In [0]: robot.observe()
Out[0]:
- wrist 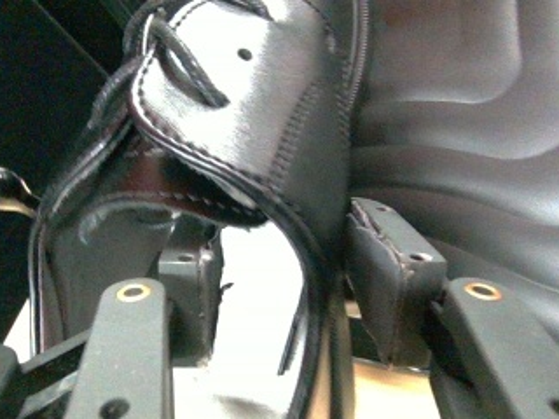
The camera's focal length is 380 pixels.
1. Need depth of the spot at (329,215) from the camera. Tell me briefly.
The depth of the spot at (329,215) is 88 millimetres.
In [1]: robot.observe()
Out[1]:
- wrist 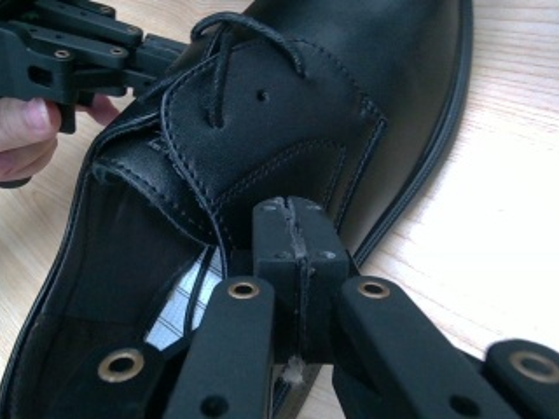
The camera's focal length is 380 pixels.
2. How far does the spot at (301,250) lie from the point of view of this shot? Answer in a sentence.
The spot at (301,250) has a depth from the camera of 82 millimetres.
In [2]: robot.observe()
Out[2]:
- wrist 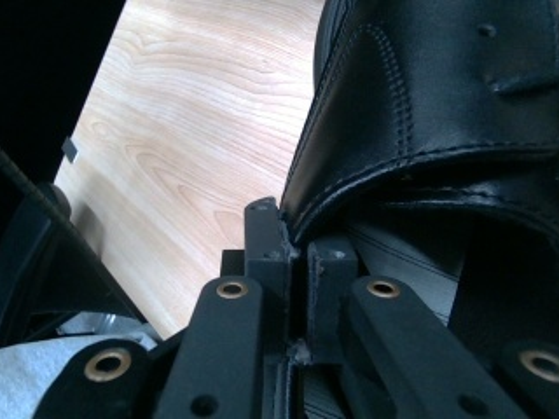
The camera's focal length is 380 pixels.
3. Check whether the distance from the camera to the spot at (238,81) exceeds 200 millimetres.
Yes
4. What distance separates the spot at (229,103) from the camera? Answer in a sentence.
The distance from the camera to the spot at (229,103) comes out to 344 millimetres.
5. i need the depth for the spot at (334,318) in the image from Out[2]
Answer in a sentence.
Along the camera's viewing axis, the spot at (334,318) in the image from Out[2] is 82 millimetres out.
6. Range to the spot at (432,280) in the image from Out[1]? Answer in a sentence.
The depth of the spot at (432,280) in the image from Out[1] is 158 millimetres.
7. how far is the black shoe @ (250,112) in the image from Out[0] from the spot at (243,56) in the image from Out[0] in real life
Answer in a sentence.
The spot at (243,56) in the image from Out[0] and the black shoe @ (250,112) in the image from Out[0] are 22 millimetres apart.
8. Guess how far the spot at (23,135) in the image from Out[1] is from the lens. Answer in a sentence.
The estimated depth of the spot at (23,135) in the image from Out[1] from the camera is 164 millimetres.
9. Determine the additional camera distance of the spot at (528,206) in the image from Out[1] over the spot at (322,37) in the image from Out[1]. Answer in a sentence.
The front-to-back separation from the spot at (322,37) in the image from Out[1] back to the spot at (528,206) in the image from Out[1] is 27 millimetres.
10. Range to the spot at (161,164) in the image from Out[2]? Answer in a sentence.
Looking through the camera, the spot at (161,164) in the image from Out[2] is about 387 millimetres away.
